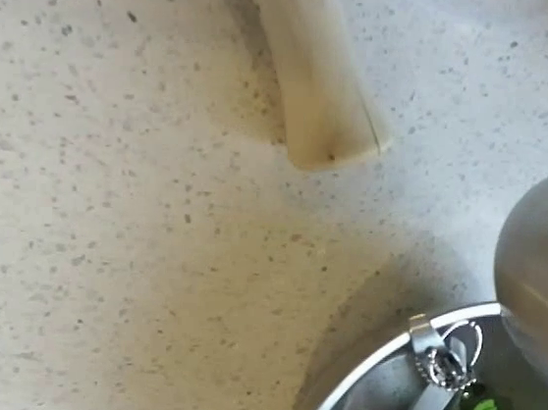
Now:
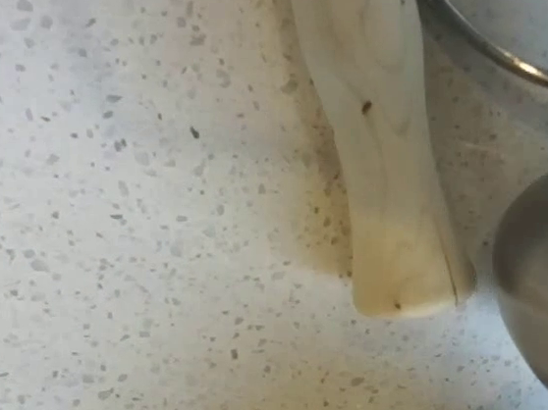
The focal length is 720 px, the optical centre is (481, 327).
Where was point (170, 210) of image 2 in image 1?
[117, 89]
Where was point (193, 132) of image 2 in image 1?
[131, 16]
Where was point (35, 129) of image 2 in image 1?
out of view
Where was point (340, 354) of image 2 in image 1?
[279, 214]
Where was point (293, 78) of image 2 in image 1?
out of view
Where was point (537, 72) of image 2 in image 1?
out of view
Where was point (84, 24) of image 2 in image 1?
out of view
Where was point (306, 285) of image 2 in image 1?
[244, 153]
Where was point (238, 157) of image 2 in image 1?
[172, 38]
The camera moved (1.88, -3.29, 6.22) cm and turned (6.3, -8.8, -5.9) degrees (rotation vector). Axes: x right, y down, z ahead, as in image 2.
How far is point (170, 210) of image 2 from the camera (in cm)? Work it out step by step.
Same point in image 1: (117, 89)
Lens distortion: small
Corrected for the turn = (117, 89) rotated by (-6.3, 8.8, 5.9) degrees = (275, 158)
Disparity in x = 275 - 170 = 105 px
Pixels from centre = 275 - 481 = -206 px
Depth = (focal length * move right - pixels from centre * move ahead) / disparity = (720 * 1.88 - (-206) * 6.22) / 105 = (1353.6 - (-1281.32)) / 105 = 2634.92 / 105 = 25.1 cm
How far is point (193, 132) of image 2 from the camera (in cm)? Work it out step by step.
Same point in image 1: (131, 16)
Lens distortion: small
Corrected for the turn = (131, 16) rotated by (-6.3, 8.8, 5.9) degrees = (296, 95)
Disparity in x = 296 - 193 = 103 px
Pixels from centre = 296 - 481 = -185 px
Depth = (focal length * move right - pixels from centre * move ahead) / disparity = (720 * 1.88 - (-185) * 6.22) / 103 = (1353.6 - (-1150.7)) / 103 = 2504.3 / 103 = 24.3 cm
